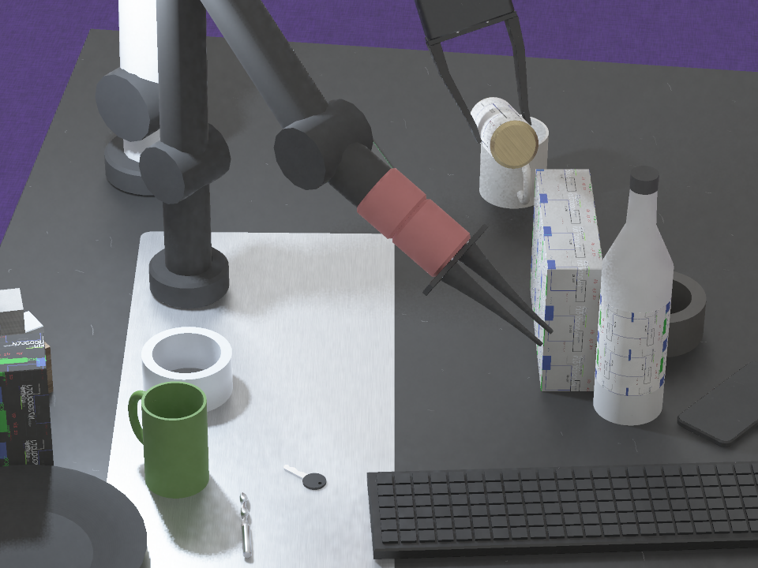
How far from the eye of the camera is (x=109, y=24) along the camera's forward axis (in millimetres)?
5267

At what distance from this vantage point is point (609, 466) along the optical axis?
2.930 meters

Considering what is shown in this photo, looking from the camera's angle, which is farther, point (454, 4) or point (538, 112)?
point (538, 112)

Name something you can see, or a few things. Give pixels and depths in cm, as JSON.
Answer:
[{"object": "box", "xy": [565, 278], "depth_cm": 297.8}, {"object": "bottle", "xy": [634, 312], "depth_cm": 292.9}]

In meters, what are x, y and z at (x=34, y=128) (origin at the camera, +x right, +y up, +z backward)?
(-0.617, 0.278, -4.946)

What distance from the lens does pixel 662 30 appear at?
526.5 cm

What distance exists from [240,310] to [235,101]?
1.559 feet

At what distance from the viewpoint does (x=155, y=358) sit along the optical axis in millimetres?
3057

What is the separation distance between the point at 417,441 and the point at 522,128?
0.357 meters

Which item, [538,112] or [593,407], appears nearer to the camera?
[593,407]

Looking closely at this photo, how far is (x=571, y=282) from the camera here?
2.981m

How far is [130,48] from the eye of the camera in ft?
10.828

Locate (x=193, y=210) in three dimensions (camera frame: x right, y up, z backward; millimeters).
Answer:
(-210, 84, -3134)

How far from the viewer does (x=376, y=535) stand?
2.833 m

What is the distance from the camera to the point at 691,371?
3097 mm

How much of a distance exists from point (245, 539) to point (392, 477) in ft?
0.591

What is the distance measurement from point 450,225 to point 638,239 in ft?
0.673

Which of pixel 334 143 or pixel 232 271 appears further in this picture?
pixel 232 271
